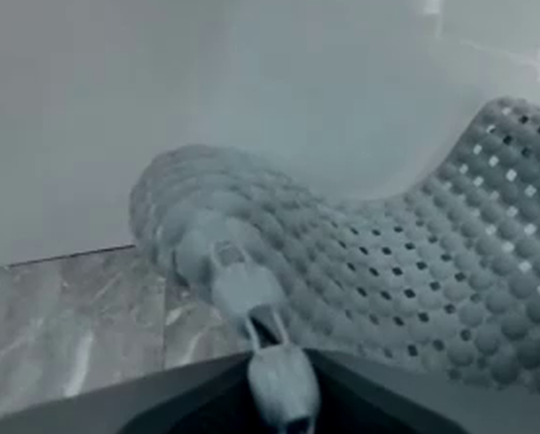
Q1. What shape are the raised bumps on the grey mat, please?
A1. Rounded, like small domes

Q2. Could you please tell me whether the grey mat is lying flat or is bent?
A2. The grey mat is bent and curved.

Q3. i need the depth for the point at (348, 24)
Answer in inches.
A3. 9.3 inches

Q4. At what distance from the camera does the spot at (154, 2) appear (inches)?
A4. 7.9 inches

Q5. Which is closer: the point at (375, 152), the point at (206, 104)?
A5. the point at (206, 104)

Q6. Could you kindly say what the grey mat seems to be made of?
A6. Soft plastic or rubber

